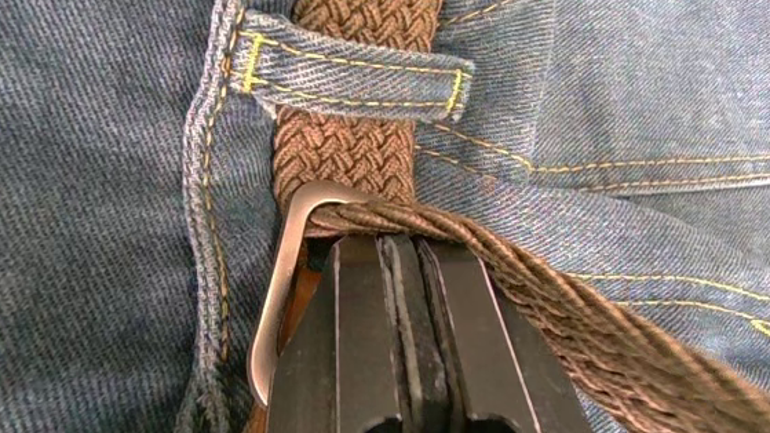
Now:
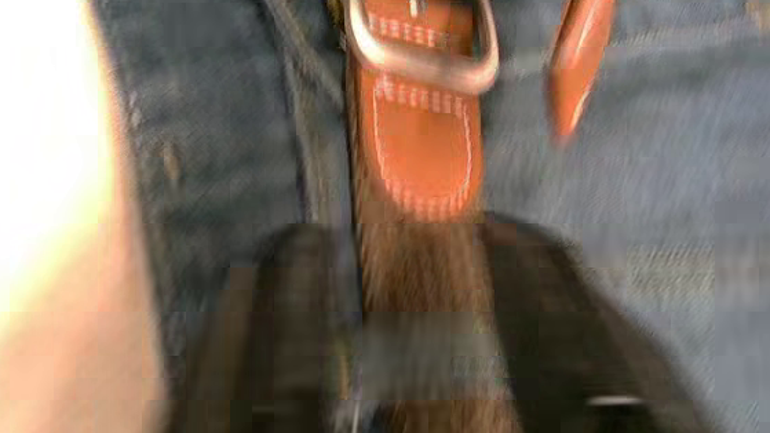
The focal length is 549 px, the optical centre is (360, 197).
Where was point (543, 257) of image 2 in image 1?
on the gripper
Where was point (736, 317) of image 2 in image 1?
out of view
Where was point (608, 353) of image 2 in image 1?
on the gripper
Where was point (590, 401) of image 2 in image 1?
on the gripper
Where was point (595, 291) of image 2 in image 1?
on the gripper
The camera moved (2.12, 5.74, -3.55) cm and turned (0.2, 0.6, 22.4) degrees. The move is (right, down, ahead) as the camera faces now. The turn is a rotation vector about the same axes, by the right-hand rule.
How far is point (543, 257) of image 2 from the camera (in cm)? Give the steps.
Match in image 1: it moves with the camera, so can't triangulate
Estimated depth ~ 8.2 cm
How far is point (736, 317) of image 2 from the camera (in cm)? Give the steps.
Match in image 1: out of view, so can't triangulate
Estimated depth ~ 14.5 cm
